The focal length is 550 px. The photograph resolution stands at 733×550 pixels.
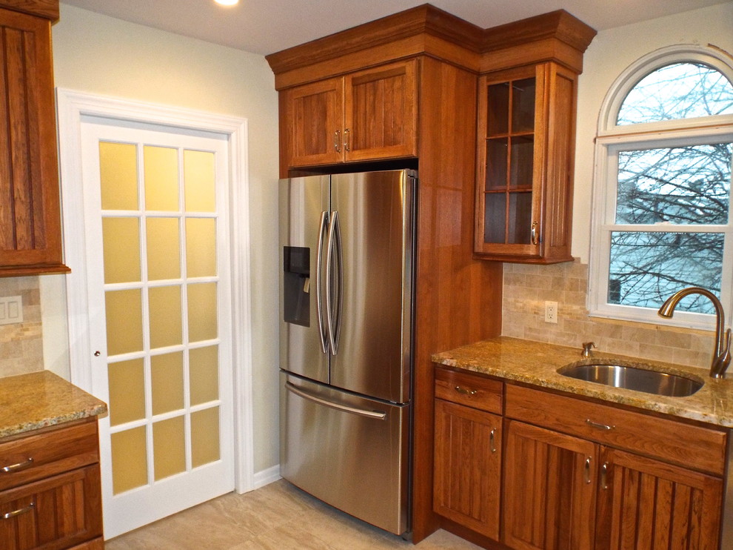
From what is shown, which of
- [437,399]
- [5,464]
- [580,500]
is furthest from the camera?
[437,399]

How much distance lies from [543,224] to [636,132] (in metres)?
0.61

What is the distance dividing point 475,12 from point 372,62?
0.51 meters

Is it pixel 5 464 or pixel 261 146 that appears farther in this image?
pixel 261 146

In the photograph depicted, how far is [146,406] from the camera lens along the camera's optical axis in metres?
2.82

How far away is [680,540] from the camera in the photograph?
1978 mm

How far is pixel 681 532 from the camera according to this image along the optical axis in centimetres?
197

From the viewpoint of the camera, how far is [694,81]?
2.48 m

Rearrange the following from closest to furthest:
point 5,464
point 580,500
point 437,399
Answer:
point 5,464 < point 580,500 < point 437,399

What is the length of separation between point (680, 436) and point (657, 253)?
39.2 inches

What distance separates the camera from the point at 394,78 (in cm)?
256

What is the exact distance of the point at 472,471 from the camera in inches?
102

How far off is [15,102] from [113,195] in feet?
2.22

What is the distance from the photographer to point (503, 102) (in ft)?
9.05

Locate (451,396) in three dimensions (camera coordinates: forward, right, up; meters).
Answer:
(2.65, 0.41, -0.58)

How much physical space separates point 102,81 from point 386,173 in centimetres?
136

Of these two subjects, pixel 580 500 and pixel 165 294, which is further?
pixel 165 294

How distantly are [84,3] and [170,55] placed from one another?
0.45 metres

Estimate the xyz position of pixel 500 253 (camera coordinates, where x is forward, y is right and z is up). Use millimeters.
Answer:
(2766, 668, 109)

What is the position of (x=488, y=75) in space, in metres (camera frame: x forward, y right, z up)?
(2.76, 0.61, 1.00)

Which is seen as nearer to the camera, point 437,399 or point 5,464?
point 5,464

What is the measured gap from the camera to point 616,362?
2.61 meters

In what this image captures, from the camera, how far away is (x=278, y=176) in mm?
3217
